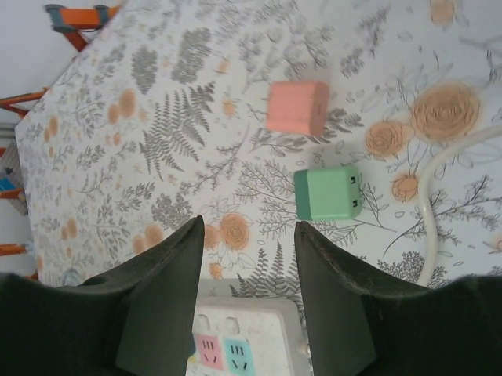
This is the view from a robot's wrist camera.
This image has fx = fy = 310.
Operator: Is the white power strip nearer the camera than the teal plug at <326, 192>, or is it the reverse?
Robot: the teal plug
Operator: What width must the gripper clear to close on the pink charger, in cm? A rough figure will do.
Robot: 5cm
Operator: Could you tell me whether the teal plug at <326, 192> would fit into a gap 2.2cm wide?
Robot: no
